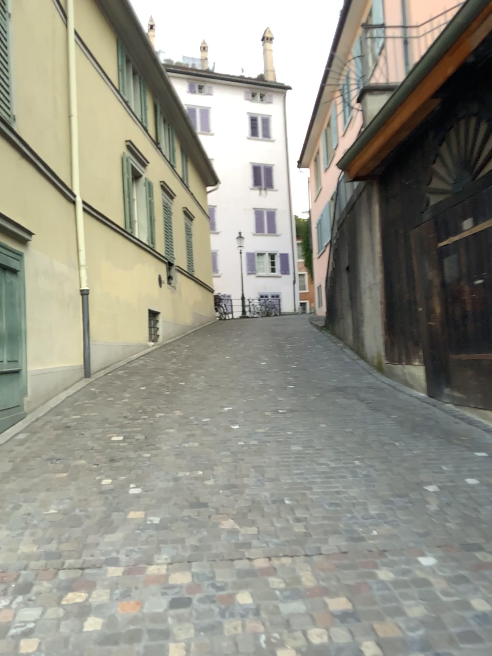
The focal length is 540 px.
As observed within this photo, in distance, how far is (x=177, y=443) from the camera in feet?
16.0

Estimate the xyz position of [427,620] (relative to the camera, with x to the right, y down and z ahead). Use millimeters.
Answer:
(751, 1221, 2258)

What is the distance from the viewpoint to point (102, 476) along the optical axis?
4.02 metres

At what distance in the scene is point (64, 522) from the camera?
3.24 meters

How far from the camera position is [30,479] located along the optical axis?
398cm

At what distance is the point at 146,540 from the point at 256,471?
4.26 ft

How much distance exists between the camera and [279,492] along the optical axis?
3709 mm

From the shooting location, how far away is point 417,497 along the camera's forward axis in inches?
141

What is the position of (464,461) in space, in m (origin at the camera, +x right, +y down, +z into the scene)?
(1.71, 1.06, 4.28)

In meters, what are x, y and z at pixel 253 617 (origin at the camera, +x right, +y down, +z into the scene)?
(0.03, 1.23, 2.30)

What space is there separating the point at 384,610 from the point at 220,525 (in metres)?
1.14

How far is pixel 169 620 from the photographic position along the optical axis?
7.54 ft

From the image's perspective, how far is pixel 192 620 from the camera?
7.53ft

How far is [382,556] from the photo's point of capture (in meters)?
2.79
